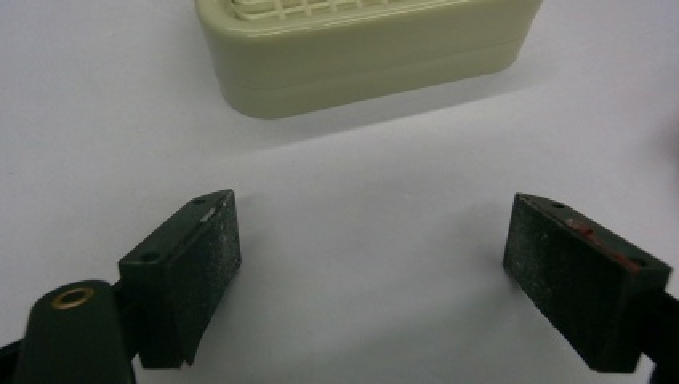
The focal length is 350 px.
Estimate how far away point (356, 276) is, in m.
0.100
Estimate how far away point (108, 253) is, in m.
0.102
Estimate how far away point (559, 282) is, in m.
0.072
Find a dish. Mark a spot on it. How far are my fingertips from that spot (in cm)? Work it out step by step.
Where the fingertips would meet: pixel (369, 215), depth ~ 11.4 cm
Dish: pixel (369, 48), depth ~ 11.1 cm
Forward = object depth - fingertip depth = 11.1 - 11.4 = -0.3 cm
Right of the fingertips ~ 0.0 cm
Down from the fingertips ~ -5.4 cm
Straight-line distance = sqrt(forward**2 + right**2 + down**2) = sqrt((-0.3)**2 + 0.0**2 + (-5.4)**2) = 5.4 cm
